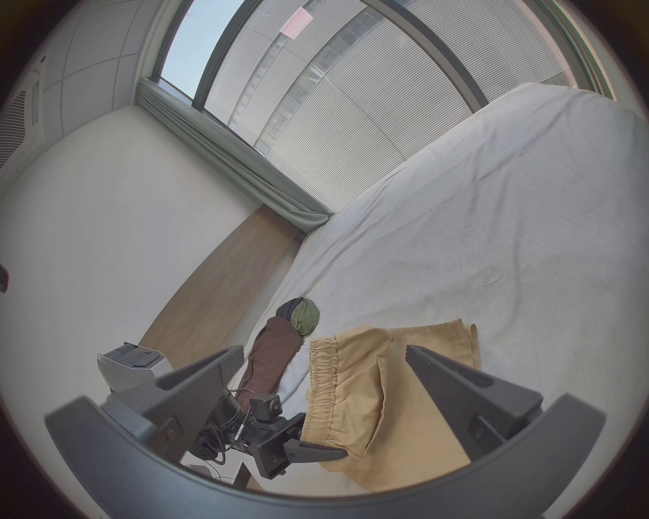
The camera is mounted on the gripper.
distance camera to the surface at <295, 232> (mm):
1506
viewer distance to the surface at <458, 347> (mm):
191
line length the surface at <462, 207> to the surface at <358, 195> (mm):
1024
